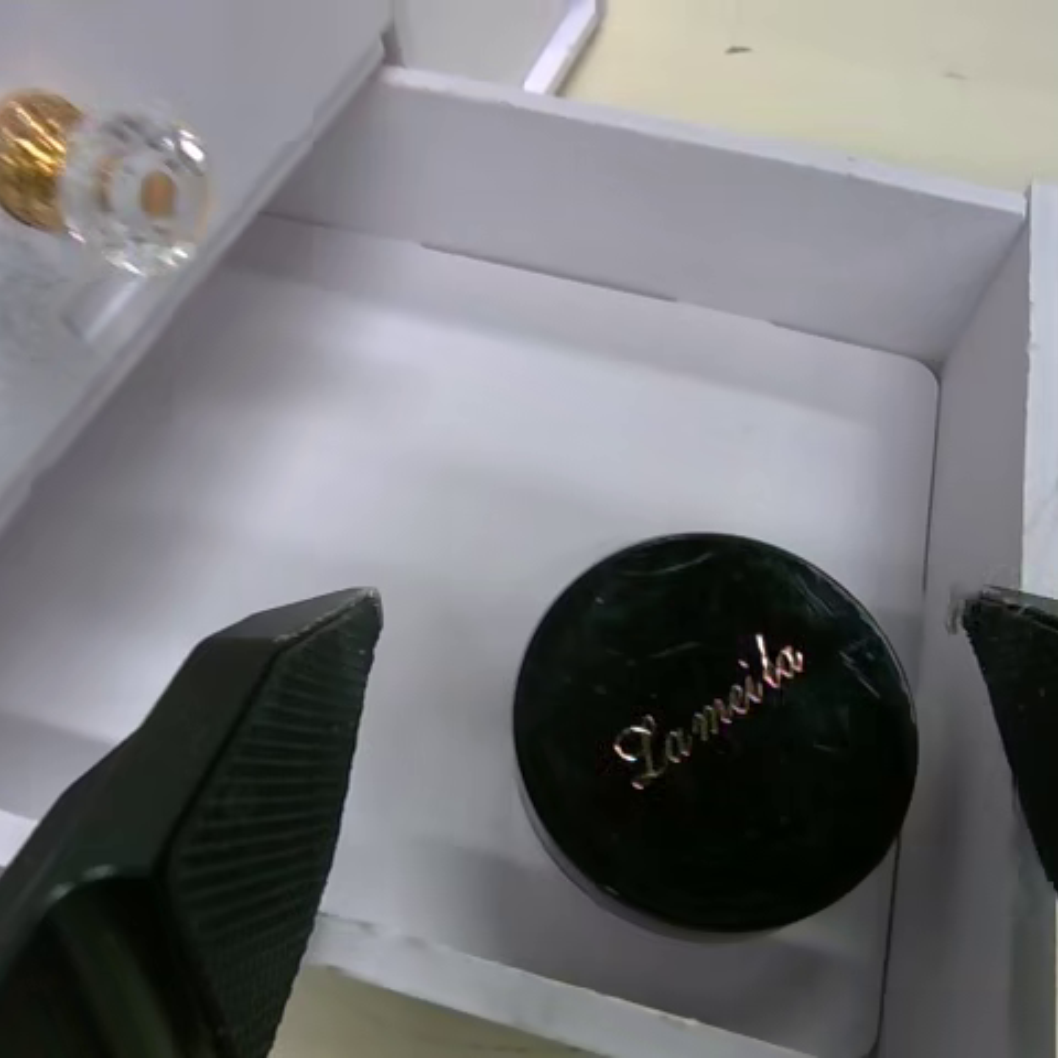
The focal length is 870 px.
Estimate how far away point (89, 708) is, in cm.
13.0
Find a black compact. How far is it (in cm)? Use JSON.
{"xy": [715, 728], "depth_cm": 9.7}
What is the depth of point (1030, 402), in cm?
12.2
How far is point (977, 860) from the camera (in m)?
0.091
